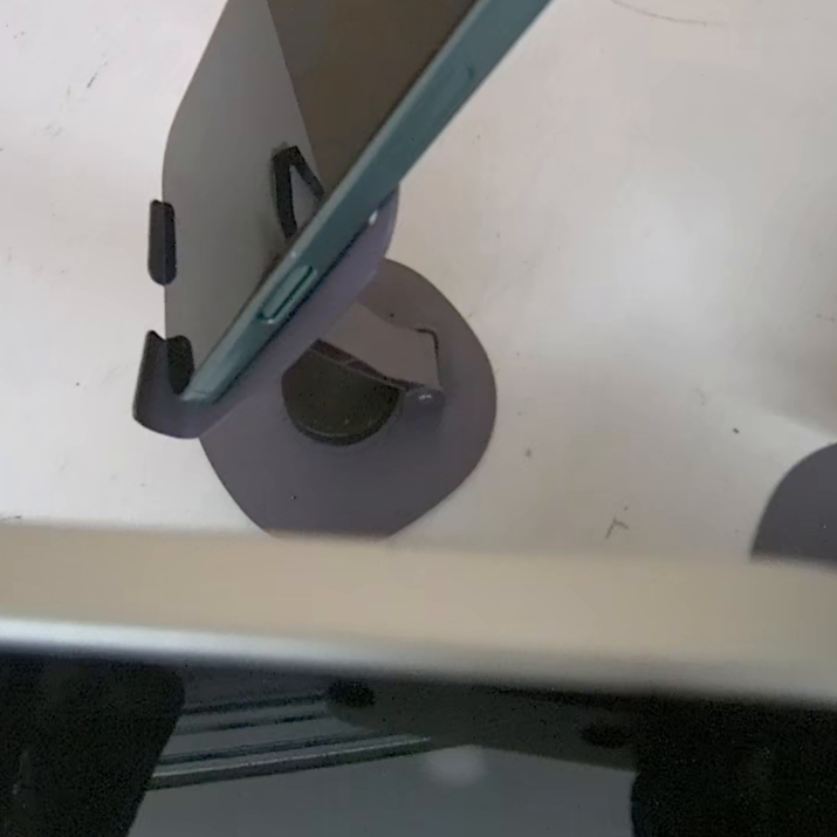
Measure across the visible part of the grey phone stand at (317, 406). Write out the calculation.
Actual span ≈ 8.3 cm
Edge pixels: (213, 466), (466, 322)
Span in pixels = √((466 - 213)² + (466 - 322)²) = 291 px
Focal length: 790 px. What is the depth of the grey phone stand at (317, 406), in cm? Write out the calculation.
Depth = focal length · actual span / span in pixels = 790 · 8.3 / 291 = 22.5 cm
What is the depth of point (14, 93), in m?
0.28
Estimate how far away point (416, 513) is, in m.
0.21
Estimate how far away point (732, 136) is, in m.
0.25
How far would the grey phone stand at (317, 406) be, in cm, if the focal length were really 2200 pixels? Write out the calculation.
Depth = focal length · actual span / span in pixels = 2200 · 8.3 / 291 = 62.7 cm
